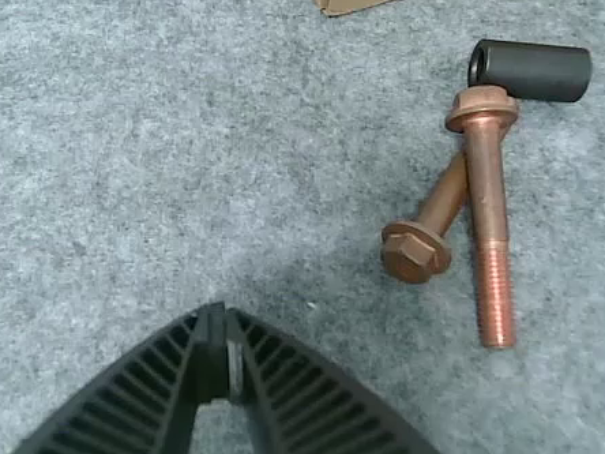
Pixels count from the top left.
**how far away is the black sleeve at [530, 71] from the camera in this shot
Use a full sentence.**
The camera is separated from the black sleeve at [530, 71] by 20.2 centimetres.

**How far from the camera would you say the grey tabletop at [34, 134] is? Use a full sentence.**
From the look of it, the grey tabletop at [34, 134] is 19.0 centimetres from the camera.

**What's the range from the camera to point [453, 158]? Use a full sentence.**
Point [453, 158] sits 19.7 centimetres from the camera.

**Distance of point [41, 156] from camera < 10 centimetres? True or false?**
false

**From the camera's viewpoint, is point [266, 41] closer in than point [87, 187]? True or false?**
false

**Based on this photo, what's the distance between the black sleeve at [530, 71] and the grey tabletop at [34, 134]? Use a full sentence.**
Going straight from the black sleeve at [530, 71] to the grey tabletop at [34, 134] covers 16.0 centimetres.

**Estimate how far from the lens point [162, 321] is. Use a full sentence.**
The distance from the camera to point [162, 321] is 17.2 centimetres.

